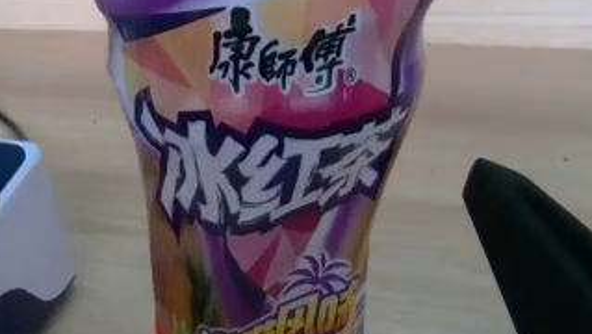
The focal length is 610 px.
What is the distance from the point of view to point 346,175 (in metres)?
0.110

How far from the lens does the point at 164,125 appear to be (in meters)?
0.100

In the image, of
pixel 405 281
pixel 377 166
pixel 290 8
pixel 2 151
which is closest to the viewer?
pixel 290 8

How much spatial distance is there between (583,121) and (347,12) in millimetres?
326

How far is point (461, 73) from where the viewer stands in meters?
0.432

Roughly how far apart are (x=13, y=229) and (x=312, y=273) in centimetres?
12.1

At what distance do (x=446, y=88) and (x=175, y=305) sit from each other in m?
0.319

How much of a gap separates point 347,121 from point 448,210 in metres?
0.214

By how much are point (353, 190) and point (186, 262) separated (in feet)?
0.115

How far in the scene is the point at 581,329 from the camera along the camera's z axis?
0.093 metres

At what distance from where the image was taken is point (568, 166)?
0.341 meters

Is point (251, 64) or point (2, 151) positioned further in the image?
point (2, 151)

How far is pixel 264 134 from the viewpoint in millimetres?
97

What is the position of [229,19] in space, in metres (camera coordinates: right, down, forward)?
(-0.010, -0.021, 0.087)

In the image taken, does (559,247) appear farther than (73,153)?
No

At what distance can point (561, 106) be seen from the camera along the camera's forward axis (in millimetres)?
393

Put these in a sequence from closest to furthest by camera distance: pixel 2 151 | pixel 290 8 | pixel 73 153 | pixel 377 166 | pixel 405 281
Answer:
pixel 290 8 → pixel 377 166 → pixel 2 151 → pixel 405 281 → pixel 73 153

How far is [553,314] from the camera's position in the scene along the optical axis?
9.9cm

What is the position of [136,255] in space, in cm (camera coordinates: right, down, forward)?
(-7.3, 4.0, 26.9)

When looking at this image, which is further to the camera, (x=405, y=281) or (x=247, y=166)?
(x=405, y=281)

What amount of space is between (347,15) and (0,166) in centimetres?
15.9

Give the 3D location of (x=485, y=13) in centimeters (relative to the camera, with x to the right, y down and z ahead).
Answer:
(13.0, -10.7, 46.4)

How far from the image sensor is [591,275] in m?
0.098
